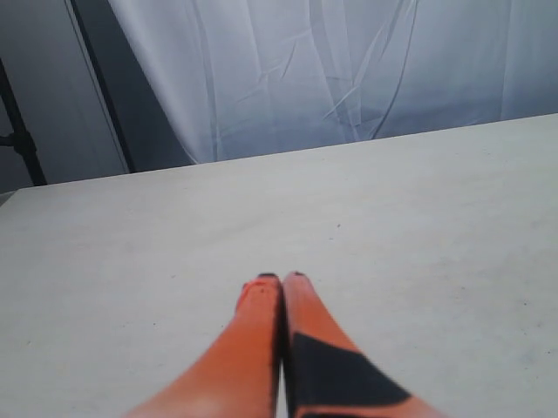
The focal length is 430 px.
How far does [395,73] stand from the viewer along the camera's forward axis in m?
0.729

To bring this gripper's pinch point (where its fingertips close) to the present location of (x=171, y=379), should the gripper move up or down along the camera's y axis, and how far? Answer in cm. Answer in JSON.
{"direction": "down", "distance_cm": 11.8}

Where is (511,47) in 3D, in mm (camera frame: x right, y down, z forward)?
(384, -233, 711)

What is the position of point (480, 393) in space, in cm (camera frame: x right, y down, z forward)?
(13.9, 13.9, 29.6)

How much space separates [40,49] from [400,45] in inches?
28.72

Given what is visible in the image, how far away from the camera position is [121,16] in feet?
2.244

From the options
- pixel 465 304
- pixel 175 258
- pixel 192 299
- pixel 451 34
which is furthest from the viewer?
pixel 451 34

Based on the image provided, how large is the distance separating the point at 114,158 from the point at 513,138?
0.910 metres

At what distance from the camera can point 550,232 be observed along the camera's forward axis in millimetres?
431

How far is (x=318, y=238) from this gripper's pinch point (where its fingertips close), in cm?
36.0

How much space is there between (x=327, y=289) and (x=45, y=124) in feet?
2.742

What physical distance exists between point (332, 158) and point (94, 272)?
0.362 meters

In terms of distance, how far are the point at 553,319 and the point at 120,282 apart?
1.313 ft

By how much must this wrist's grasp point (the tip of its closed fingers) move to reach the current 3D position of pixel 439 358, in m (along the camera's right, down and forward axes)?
(0.120, 0.094, 0.204)

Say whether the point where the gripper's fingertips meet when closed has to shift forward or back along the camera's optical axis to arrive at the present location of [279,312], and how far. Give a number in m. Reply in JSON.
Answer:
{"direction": "back", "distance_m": 0.024}

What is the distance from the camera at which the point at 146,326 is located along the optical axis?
394 mm

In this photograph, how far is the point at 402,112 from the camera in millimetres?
759

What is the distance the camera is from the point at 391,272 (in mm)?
413

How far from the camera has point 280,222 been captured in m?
0.515

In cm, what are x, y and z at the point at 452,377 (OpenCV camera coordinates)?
(12.5, 13.4, 30.9)

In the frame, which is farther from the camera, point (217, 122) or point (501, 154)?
point (217, 122)

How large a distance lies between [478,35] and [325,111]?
0.889ft

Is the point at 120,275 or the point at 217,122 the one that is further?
the point at 217,122

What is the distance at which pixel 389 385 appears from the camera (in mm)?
68

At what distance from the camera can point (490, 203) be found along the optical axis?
491 millimetres

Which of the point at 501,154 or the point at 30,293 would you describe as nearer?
the point at 30,293

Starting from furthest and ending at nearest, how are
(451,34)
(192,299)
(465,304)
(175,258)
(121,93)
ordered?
(121,93) → (451,34) → (175,258) → (192,299) → (465,304)
